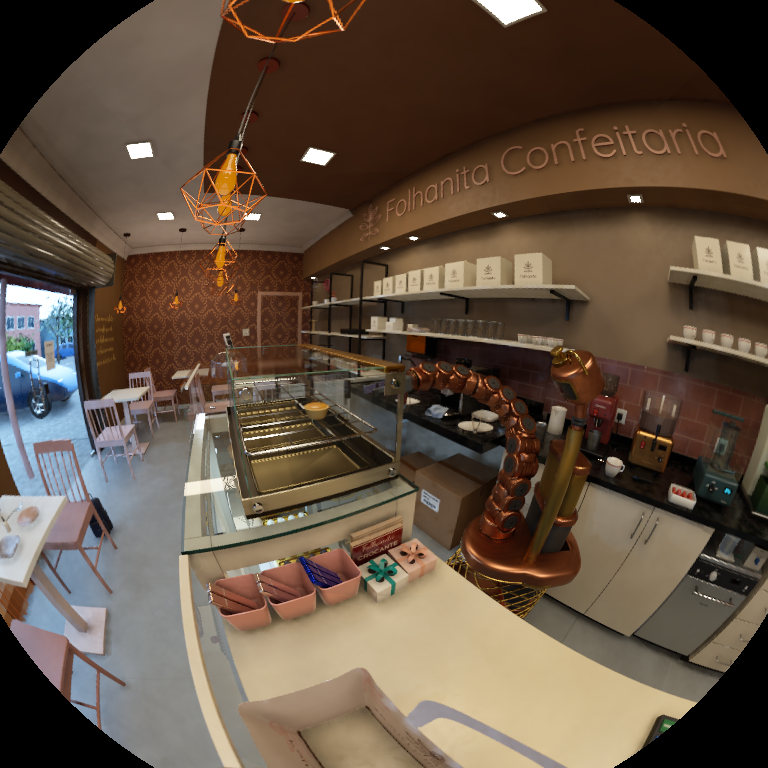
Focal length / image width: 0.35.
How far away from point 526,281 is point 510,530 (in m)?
1.322

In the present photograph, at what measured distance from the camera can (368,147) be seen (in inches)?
63.69

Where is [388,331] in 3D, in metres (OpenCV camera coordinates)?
(0.041, -0.482, 2.442)

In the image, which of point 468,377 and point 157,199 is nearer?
point 468,377

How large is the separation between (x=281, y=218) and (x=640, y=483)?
4.465 m

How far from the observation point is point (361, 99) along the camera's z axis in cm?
102.6

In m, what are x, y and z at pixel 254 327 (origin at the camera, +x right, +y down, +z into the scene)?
(-2.417, -1.055, 4.562)

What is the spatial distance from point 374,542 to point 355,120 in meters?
2.346

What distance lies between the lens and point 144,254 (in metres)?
3.010

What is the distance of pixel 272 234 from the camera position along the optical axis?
374.6cm

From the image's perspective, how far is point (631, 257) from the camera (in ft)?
3.184

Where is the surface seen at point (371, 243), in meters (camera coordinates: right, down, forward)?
(-0.141, -1.580, 2.751)

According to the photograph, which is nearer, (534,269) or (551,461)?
(551,461)

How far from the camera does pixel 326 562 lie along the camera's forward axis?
49.0 centimetres

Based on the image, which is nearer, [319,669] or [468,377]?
[319,669]

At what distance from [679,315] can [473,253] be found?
1625 millimetres

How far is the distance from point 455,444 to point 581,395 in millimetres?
1893

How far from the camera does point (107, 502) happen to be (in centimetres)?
135.2

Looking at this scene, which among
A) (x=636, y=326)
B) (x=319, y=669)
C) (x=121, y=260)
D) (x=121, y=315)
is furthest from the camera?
(x=121, y=315)

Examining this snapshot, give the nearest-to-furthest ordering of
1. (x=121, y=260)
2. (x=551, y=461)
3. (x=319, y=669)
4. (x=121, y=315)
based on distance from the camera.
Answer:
(x=319, y=669) → (x=551, y=461) → (x=121, y=260) → (x=121, y=315)

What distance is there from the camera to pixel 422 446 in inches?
108.14

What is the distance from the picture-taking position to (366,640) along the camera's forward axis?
34.4 cm

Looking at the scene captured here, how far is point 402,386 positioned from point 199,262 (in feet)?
16.526
